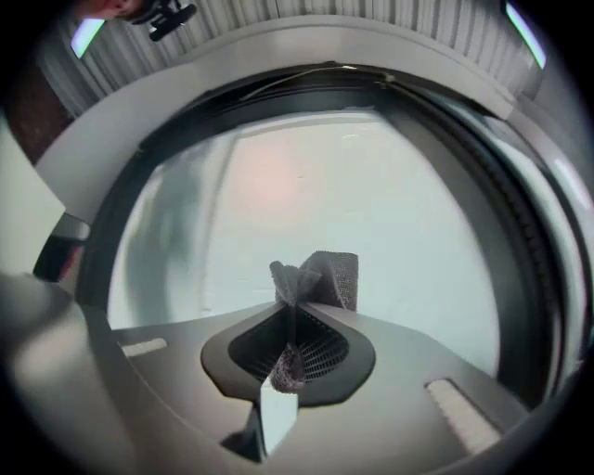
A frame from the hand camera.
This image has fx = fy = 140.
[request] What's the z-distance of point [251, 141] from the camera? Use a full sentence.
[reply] The image puts point [251, 141] at a depth of 28.9 cm.
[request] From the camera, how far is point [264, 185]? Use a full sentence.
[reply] The estimated depth of point [264, 185] from the camera is 21.8 cm.
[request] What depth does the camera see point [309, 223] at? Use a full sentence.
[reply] By my estimate, point [309, 223] is 17.6 cm from the camera.
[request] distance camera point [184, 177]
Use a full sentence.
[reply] The image puts point [184, 177] at a depth of 28.6 cm.
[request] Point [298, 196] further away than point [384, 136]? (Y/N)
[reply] N
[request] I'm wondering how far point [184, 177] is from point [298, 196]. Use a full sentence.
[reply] As the crow flies, point [298, 196] to point [184, 177] is 31.5 cm.
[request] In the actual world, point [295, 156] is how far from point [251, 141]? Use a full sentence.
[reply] Going straight from point [295, 156] to point [251, 141] covers 14.2 cm.
